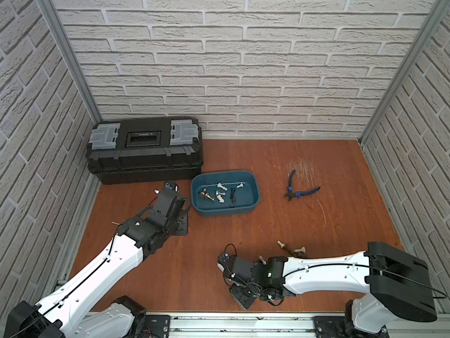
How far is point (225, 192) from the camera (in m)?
1.034
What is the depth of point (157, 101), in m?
1.121
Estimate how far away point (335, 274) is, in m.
0.498
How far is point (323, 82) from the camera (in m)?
1.053
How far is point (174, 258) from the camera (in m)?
0.887
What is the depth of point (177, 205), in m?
0.628
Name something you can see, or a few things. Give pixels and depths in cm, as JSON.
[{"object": "aluminium mounting rail", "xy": [188, 331], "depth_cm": 76.8}, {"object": "teal plastic storage tray", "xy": [215, 194], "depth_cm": 102.4}, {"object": "blue handled pliers", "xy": [290, 194], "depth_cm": 103.2}, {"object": "black plastic toolbox", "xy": [135, 150], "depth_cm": 94.1}]
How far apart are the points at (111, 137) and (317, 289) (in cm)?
81.5
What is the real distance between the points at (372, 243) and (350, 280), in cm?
7.6
